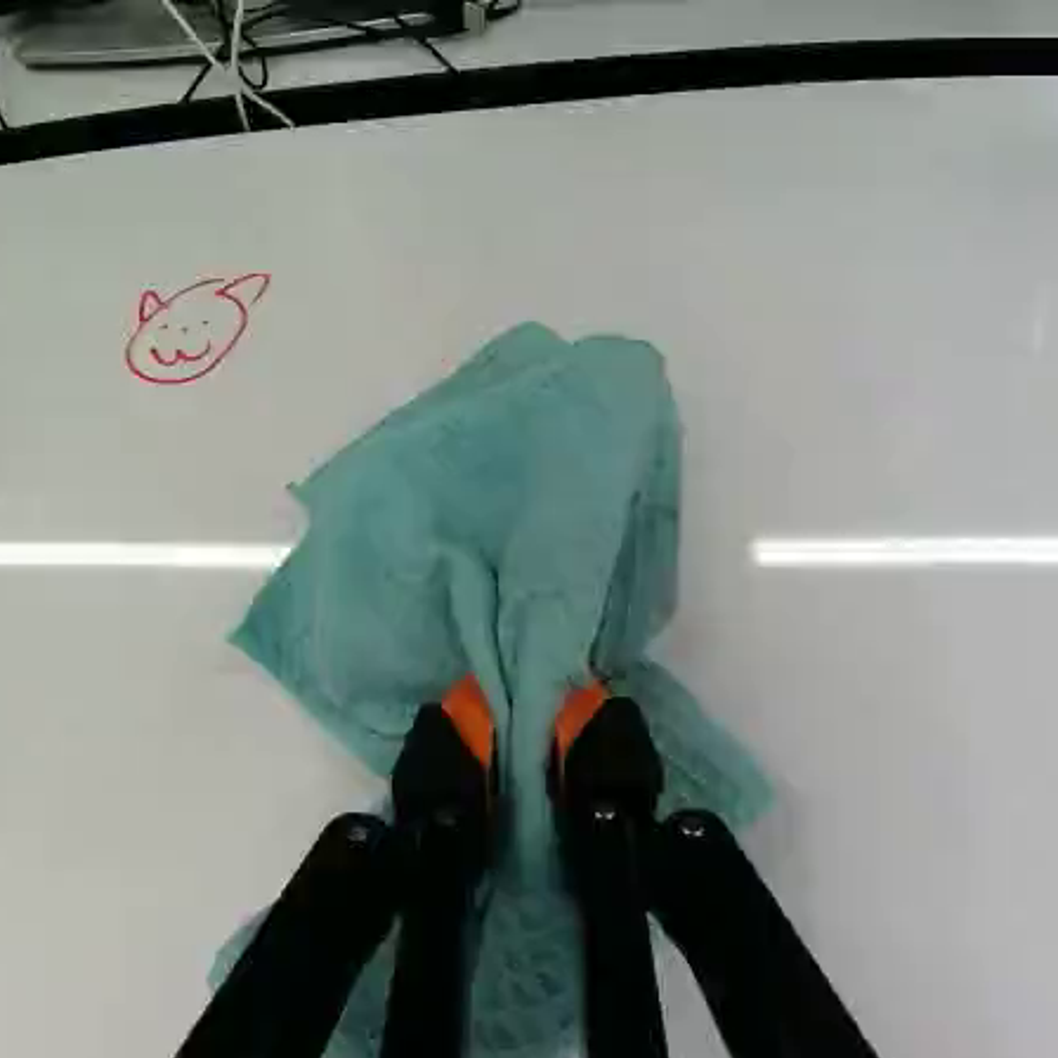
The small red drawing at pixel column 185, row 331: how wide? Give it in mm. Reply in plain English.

63 mm

